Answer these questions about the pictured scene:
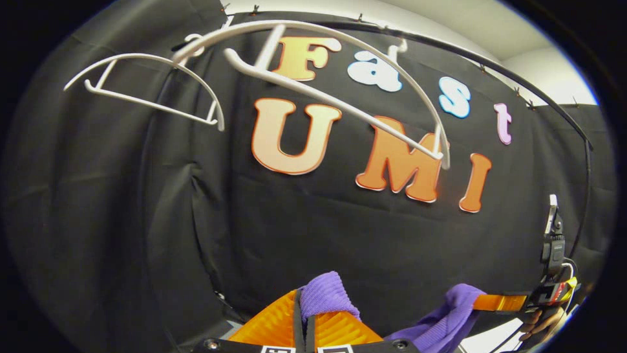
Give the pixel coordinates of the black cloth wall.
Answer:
(165,217)

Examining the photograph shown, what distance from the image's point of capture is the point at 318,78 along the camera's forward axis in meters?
0.766

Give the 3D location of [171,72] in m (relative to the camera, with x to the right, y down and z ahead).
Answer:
(-0.493, -0.438, 0.517)

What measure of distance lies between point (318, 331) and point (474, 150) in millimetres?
1019

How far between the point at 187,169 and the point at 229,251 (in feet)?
1.433

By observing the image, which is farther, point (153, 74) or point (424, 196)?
point (424, 196)

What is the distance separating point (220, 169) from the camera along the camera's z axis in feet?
2.575

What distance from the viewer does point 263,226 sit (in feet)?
2.537

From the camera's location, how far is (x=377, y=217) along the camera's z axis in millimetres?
744

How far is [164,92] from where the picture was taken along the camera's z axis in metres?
0.518

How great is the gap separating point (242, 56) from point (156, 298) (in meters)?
1.199

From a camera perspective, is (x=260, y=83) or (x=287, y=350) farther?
(x=260, y=83)

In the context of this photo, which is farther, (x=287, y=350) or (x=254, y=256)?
(x=254, y=256)

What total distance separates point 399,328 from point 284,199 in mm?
914

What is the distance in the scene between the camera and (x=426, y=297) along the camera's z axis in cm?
67.8

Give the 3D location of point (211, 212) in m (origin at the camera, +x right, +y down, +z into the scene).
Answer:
(-0.426, 0.164, 0.772)

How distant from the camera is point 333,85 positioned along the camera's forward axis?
2.501 ft

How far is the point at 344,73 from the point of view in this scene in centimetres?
75.9
